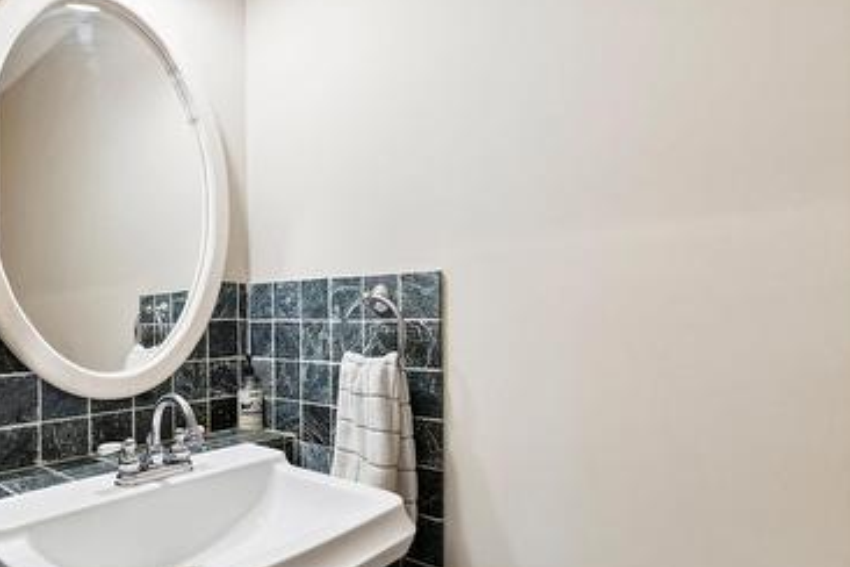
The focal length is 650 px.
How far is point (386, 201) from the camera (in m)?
1.221
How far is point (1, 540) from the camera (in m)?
0.899
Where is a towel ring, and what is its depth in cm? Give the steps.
Pixel: (384, 307)
Opposite edges: (368, 291), (405, 363)
Size in pixels = √((405 − 368)² + (363 − 291)²) = 81 px
Actual size ≈ 15.0 cm
Distance from the camera = focal length × actual size / size in pixels = 650 × 15.0 / 81 = 120.4 cm
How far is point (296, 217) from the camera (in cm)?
137.9
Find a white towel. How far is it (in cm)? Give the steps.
Pixel: (377, 426)
Opposite edges: (361, 356), (412, 519)
Size in pixels = √((412 − 361)² + (519 − 356)²) = 171 px
Actual size ≈ 29.9 cm
Distance from the camera = focal length × actual size / size in pixels = 650 × 29.9 / 171 = 113.7 cm
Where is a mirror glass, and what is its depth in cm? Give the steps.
Pixel: (94, 187)
Opposite edges: (75, 1), (112, 368)
Size in pixels = √((112 − 75)² + (368 − 1)²) = 369 px
Actual size ≈ 69.8 cm
Distance from the camera = focal length × actual size / size in pixels = 650 × 69.8 / 369 = 123.0 cm
